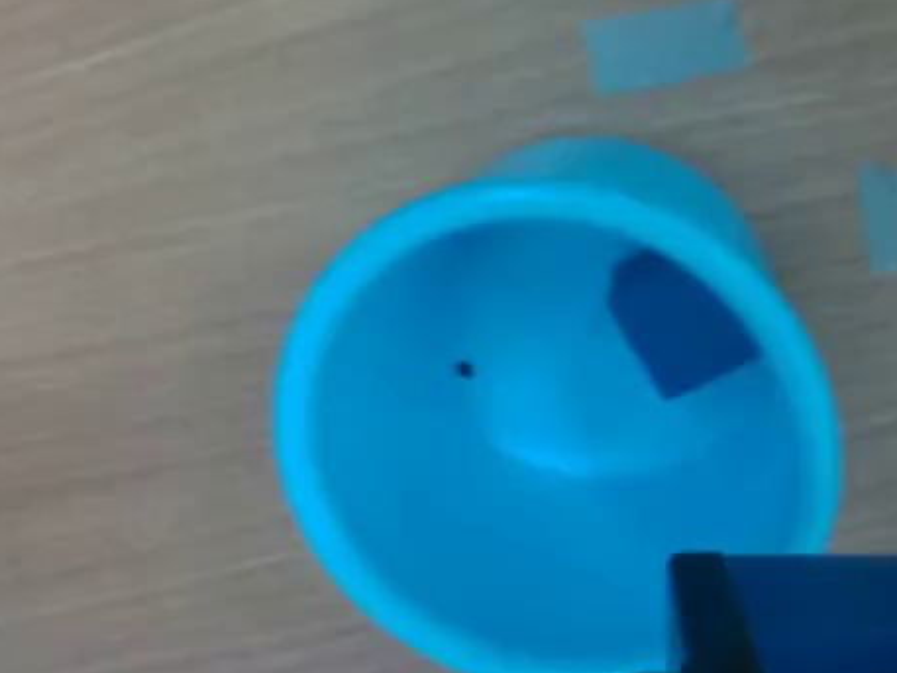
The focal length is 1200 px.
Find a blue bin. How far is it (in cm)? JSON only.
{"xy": [497, 481], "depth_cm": 27.2}
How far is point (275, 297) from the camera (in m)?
0.29
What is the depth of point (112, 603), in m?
0.32
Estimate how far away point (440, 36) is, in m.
0.27
